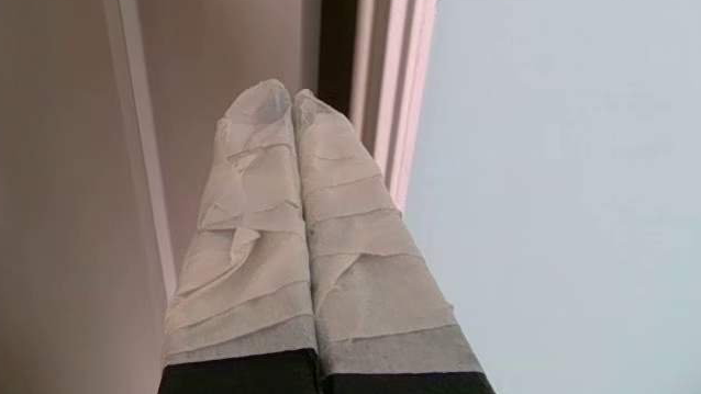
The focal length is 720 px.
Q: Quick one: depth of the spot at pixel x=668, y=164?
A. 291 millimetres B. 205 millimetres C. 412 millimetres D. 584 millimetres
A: A
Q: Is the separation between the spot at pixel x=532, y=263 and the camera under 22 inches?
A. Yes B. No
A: A
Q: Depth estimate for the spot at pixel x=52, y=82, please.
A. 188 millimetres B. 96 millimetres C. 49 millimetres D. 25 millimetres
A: A
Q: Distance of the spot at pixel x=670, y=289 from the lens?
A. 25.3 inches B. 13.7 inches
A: B
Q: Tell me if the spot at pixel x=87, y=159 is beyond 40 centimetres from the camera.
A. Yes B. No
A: B
